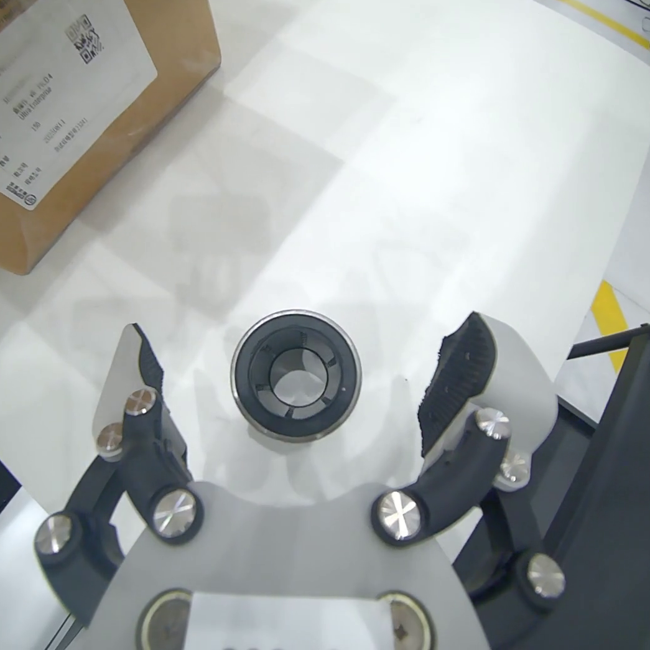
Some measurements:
Edge to edge, how wide is the black steel-rimmed round bushing seen at x=311, y=334, in inches? Number only. Answer: 2.0
